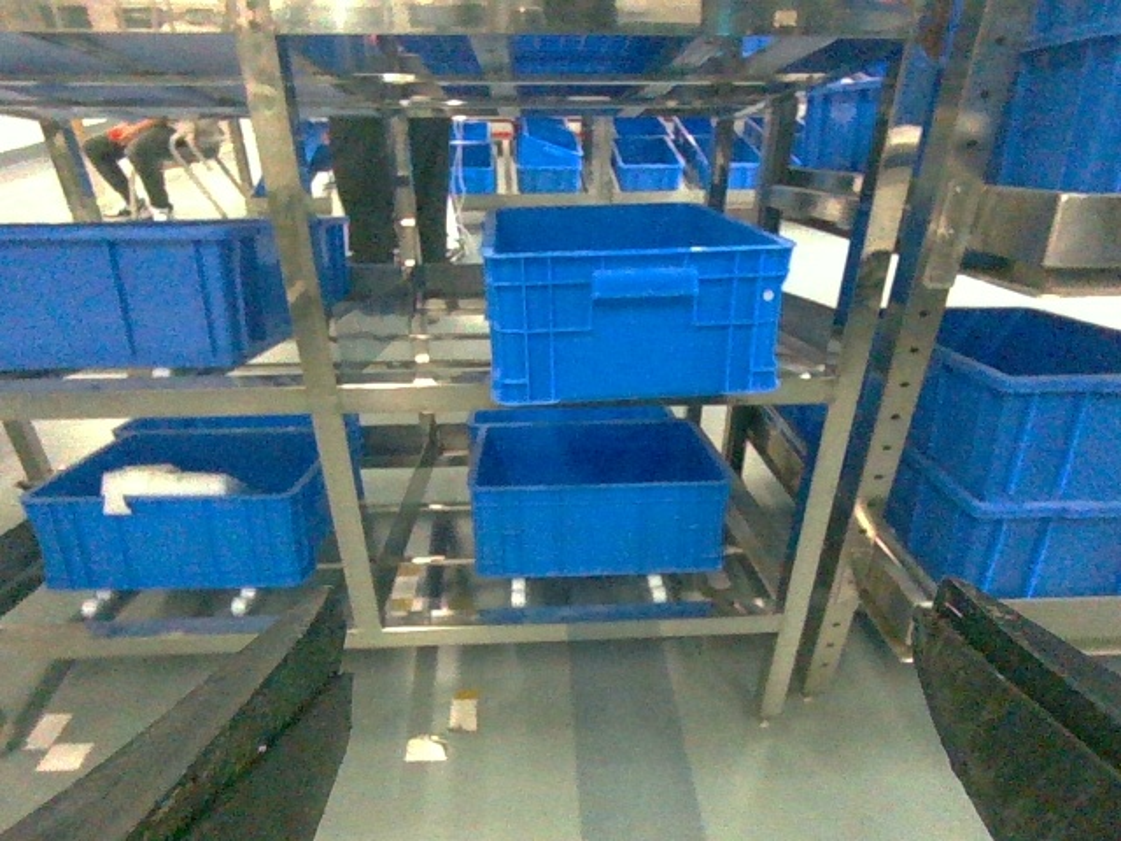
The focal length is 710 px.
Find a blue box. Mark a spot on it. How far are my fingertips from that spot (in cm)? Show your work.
Where the fingertips would meet: pixel (639, 599), depth ≈ 10.0 cm
Blue box: pixel (570, 498), depth ≈ 111.2 cm
Forward = object depth − fingertip depth = 111.2 − 10.0 = 101.2 cm
Right of the fingertips ≈ -2.0 cm
Down from the fingertips ≈ 7.1 cm
Straight-line distance = √(forward² + right² + down²) = √(101.2² + (-2.0)² + 7.1²) = 101.5 cm
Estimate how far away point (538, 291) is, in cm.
71.0
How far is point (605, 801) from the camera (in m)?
1.113
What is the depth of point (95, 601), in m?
1.127
